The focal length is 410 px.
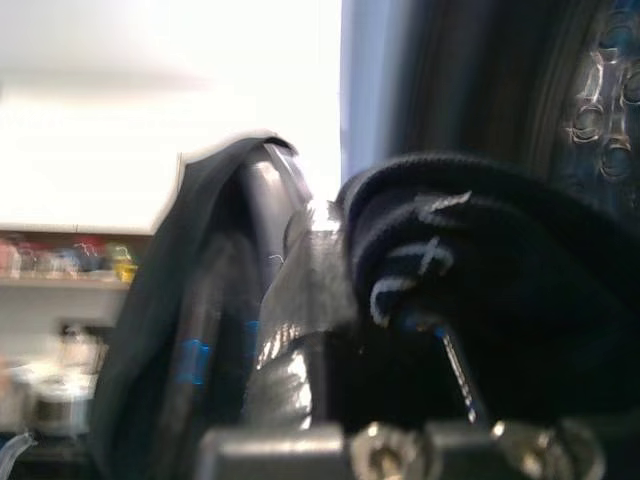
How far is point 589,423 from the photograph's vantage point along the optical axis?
58mm

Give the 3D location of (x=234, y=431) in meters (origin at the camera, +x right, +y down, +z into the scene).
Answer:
(-0.010, 0.023, 0.047)

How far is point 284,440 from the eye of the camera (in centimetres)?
4.5

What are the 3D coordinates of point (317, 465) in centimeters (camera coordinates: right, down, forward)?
(0.0, 2.5, 4.3)

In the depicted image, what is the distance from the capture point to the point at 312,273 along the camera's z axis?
0.061 metres

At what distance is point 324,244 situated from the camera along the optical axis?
0.212 feet

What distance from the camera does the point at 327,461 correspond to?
1.70 inches

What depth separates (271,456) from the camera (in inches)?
1.70

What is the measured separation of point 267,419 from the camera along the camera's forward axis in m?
0.055

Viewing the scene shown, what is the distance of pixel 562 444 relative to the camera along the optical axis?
5.7cm

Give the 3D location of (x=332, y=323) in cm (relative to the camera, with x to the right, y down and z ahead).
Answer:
(0.2, 1.2, 5.6)

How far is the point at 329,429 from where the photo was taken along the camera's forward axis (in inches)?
1.84
